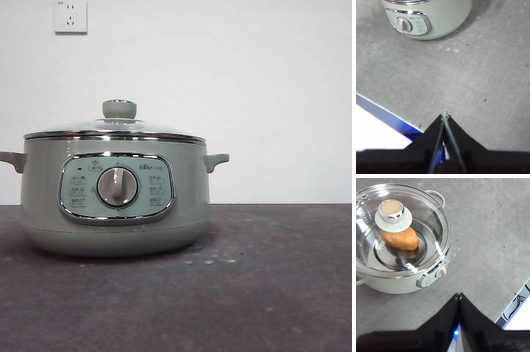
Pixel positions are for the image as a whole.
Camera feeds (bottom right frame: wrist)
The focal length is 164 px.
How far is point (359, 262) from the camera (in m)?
0.321
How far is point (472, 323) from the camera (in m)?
0.084
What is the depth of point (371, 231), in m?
0.419
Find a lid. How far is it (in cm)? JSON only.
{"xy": [395, 228], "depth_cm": 32.6}
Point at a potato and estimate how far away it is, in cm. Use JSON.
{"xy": [400, 238], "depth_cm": 38.9}
